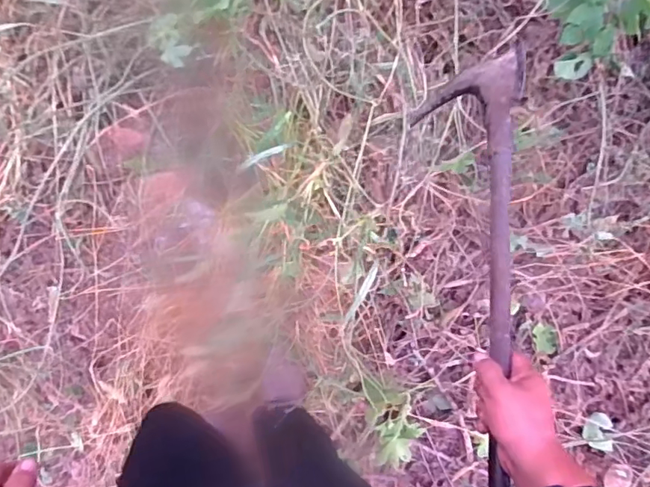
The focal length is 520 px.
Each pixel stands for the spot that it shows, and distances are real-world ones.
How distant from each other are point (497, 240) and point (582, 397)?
95.9 cm

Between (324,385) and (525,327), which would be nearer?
(324,385)

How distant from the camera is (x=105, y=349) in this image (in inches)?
44.74

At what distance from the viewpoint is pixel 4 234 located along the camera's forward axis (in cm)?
109.2

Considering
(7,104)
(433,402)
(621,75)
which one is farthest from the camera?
(433,402)

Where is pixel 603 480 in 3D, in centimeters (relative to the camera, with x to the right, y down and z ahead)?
(70.4, 60.1, 127.2)

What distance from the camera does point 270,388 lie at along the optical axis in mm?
1161

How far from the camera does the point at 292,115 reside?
96.3cm

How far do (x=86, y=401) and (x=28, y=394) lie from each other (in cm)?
12.9

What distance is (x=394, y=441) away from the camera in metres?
1.18

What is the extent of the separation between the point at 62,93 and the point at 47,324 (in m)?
0.49

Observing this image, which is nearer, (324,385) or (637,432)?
(324,385)

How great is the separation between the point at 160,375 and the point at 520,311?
2.963 feet

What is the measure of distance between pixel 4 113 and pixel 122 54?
0.26 metres

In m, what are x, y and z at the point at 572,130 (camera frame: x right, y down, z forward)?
(0.622, -0.279, 1.345)

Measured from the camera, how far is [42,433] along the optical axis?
3.774 ft

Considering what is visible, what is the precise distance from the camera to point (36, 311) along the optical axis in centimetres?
113.0

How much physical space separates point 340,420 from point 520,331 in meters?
0.54

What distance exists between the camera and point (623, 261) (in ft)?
4.26

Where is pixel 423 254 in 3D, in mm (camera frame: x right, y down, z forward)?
(245, 30, 1291)

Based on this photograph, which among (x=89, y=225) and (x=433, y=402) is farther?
(x=433, y=402)

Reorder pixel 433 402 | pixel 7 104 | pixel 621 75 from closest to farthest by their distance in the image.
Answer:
1. pixel 621 75
2. pixel 7 104
3. pixel 433 402

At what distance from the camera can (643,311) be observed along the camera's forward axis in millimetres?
1343
